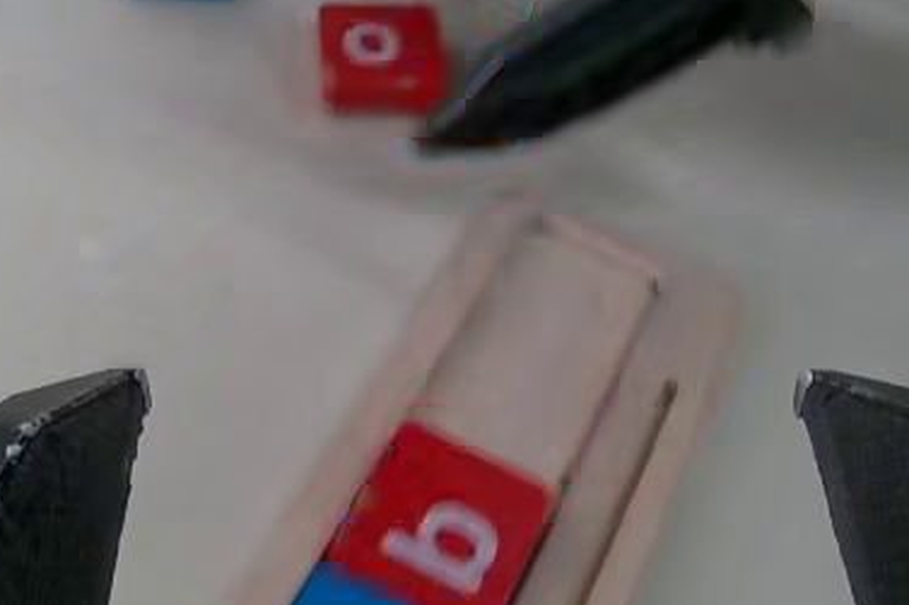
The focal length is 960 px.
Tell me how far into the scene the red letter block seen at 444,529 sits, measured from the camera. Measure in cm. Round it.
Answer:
16 cm, roughly.
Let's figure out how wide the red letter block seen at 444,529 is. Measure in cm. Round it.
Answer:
I'd say 3 cm.
